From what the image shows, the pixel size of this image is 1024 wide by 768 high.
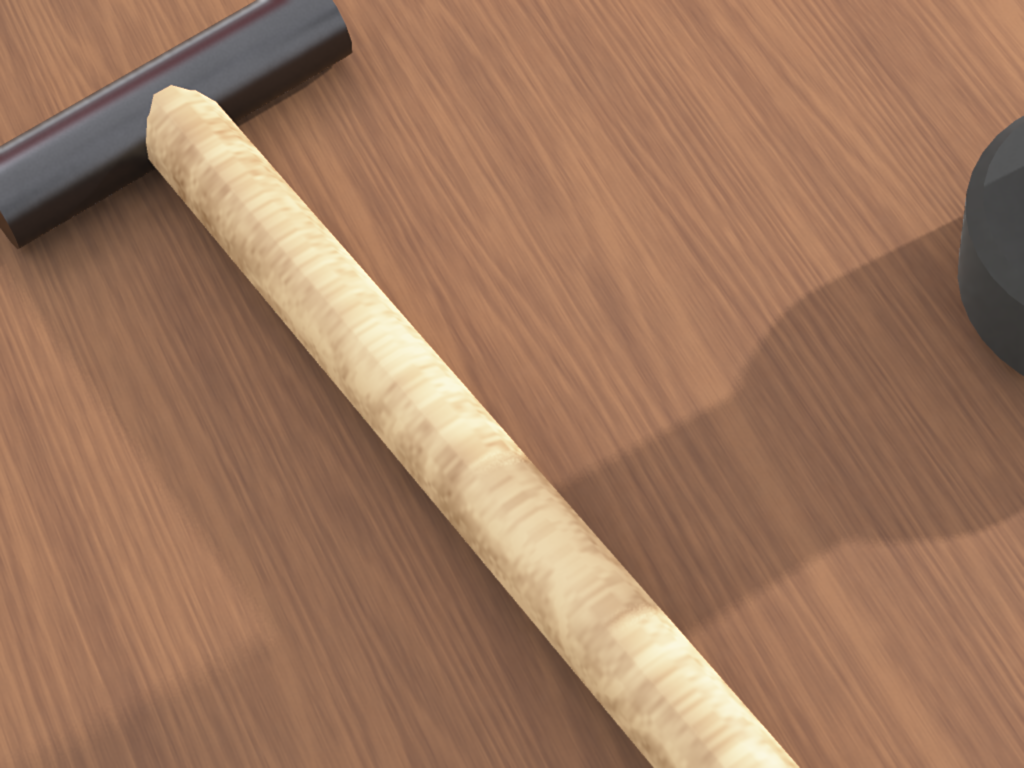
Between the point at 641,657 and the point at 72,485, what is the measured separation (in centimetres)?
16.3

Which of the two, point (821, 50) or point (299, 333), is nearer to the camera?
point (299, 333)

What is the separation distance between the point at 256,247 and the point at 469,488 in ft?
0.315

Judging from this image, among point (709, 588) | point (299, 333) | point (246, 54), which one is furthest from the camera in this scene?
point (246, 54)

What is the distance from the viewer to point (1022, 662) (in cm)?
49.4

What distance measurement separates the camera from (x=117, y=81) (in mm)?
592

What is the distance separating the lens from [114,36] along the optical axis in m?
0.636

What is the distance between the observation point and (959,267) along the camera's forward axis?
54.6cm

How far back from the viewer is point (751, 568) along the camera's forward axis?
1.688 feet

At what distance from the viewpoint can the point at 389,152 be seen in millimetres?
600

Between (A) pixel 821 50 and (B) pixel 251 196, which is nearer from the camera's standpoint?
(B) pixel 251 196

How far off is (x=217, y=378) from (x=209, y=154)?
0.061 meters

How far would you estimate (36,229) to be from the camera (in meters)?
0.582

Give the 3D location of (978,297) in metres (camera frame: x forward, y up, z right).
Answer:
(0.531, 0.022, 0.116)

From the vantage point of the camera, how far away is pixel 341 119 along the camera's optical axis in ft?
1.996

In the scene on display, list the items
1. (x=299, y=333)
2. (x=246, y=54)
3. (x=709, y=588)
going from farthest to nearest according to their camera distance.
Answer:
(x=246, y=54)
(x=299, y=333)
(x=709, y=588)

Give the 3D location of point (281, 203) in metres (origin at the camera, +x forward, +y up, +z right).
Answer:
(0.561, 0.048, -0.061)

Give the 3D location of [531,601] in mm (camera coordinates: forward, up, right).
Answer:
(494, -50, 5)

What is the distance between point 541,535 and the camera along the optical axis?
49.6 cm

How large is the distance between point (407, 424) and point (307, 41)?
13.6 cm

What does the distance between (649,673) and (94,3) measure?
0.293 meters

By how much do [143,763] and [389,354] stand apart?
0.115m

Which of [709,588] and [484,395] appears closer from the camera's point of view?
[709,588]
